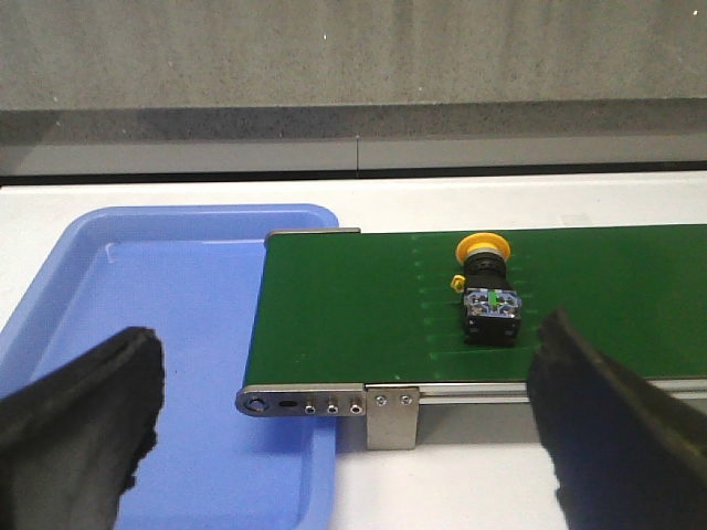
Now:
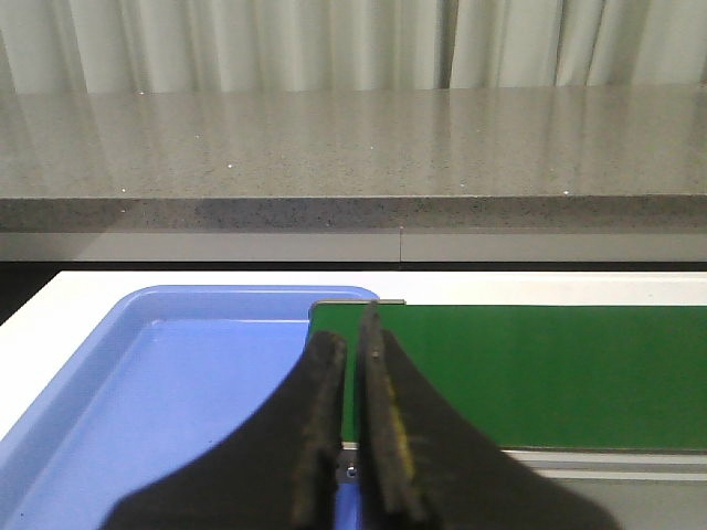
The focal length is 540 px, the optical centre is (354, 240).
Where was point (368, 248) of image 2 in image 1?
[324, 157]
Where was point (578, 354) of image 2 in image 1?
[522, 282]
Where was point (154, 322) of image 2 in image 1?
[108, 246]
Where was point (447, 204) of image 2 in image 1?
[405, 112]
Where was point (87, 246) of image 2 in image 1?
[24, 159]
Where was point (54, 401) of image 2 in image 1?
[15, 340]
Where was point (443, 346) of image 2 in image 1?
[396, 277]
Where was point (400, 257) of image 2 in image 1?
[357, 165]
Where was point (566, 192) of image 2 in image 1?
[525, 97]
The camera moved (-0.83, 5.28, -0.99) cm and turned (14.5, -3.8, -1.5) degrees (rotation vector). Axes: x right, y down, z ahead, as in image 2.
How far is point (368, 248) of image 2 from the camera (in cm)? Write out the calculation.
Same point in image 1: (324, 157)
Lens distortion: small
Corrected for the turn = (324, 157) rotated by (-14.5, 3.8, 1.5) degrees = (360, 294)
Shift in y = 294 - 248 = 46 px
Pixels from centre = 294 - 240 = 54 px
Depth = (focal length * move down - pixels from centre * move ahead) / shift = (540 * 5.28 - 54 * (-0.99)) / 46 = (2851.2 - (-53.46)) / 46 = 2904.66 / 46 = 63.1 cm
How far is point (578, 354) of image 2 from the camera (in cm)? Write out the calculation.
Same point in image 1: (522, 282)
Lens distortion: small
Corrected for the turn = (522, 282) rotated by (-14.5, 3.8, 1.5) degrees = (570, 434)
Shift in y = 434 - 354 = 80 px
Pixels from centre = 434 - 240 = 194 px
Depth = (focal length * move down - pixels from centre * move ahead) / shift = (540 * 5.28 - 194 * (-0.99)) / 80 = (2851.2 - (-192.06)) / 80 = 3043.26 / 80 = 38.0 cm
